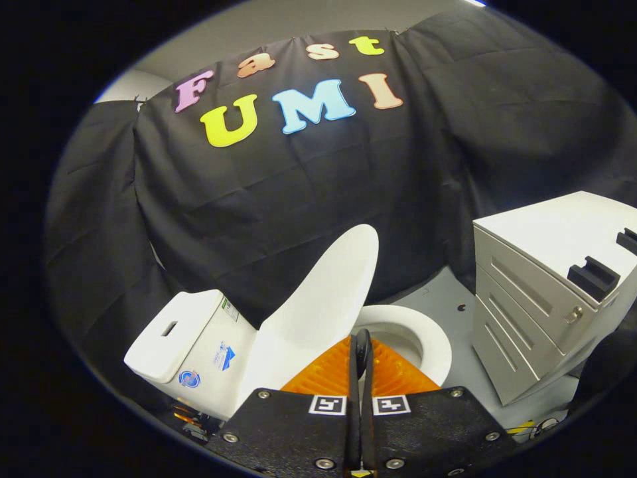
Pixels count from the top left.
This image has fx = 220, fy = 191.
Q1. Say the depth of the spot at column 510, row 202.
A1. Somewhere near 639 millimetres.

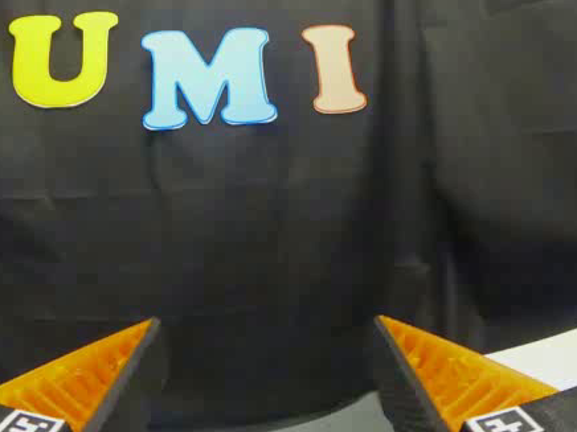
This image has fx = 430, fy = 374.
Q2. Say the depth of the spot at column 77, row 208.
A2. Somewhere near 1037 millimetres.

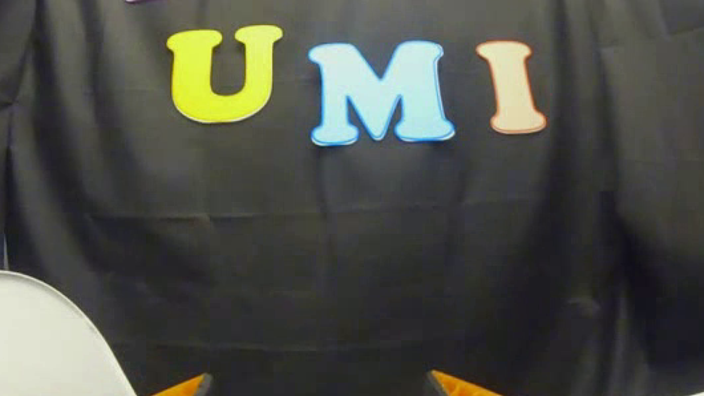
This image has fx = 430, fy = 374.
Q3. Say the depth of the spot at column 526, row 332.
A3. Somewhere near 1082 millimetres.

